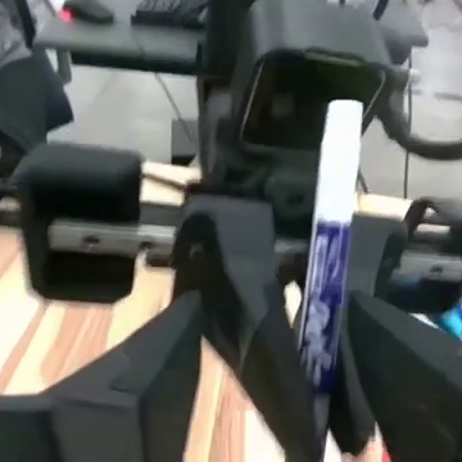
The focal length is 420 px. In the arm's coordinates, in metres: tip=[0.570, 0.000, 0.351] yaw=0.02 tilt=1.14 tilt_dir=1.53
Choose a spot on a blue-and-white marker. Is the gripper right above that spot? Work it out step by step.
Blue-and-white marker: pixel (324, 297)
Where the gripper would land: (266, 328)
Gap right in the picture ≈ 0.013 m
Gap up in the picture ≈ 0.001 m
Picture right, in the arm's axes = (cos(yaw), sin(yaw)) = (cos(0.02), sin(0.02)) = (1.000, 0.020)
Picture up, in the arm's axes = (-sin(yaw), cos(yaw)) = (-0.020, 1.000)
Move = gap right × picture right + gap up × picture up = 0.013 × (1.000, 0.020) + 0.001 × (-0.020, 1.000) = (0.013, 0.001) m
New position = tip + move = (0.570, 0.000) + (0.013, 0.001) = (0.583, 0.001) m
Distance to move = √(0.013² + 0.001²) = 0.013 m
Lined up (within 0.02 m)? 0.013 < 0.02, so yes
